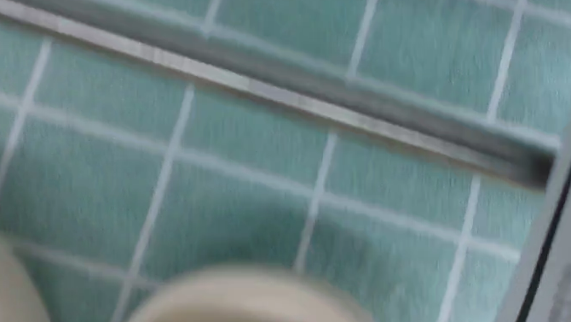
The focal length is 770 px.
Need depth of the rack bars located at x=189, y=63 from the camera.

It's roughly 258 mm from the lens.

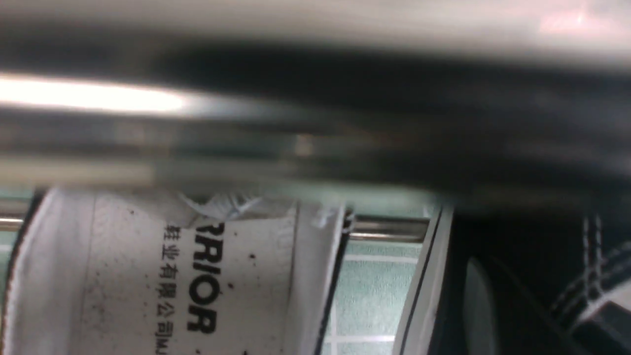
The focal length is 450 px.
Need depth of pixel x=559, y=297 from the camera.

It's roughly 90 mm from the lens.

